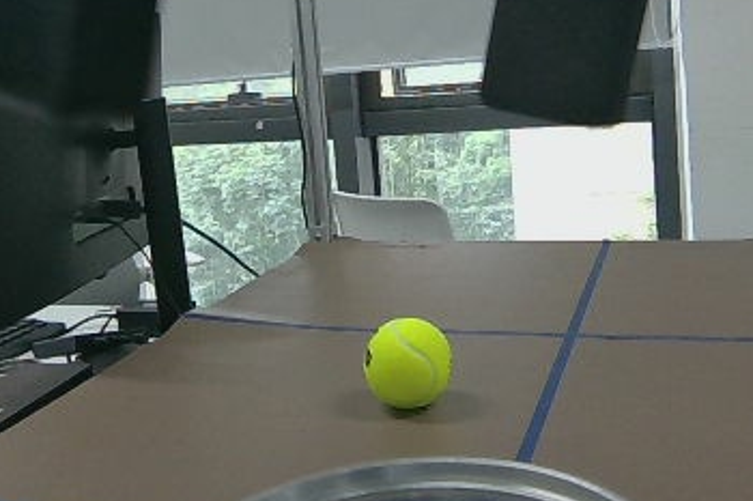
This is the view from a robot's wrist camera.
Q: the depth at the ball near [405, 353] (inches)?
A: 29.1 in
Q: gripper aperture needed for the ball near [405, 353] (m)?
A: 0.065 m
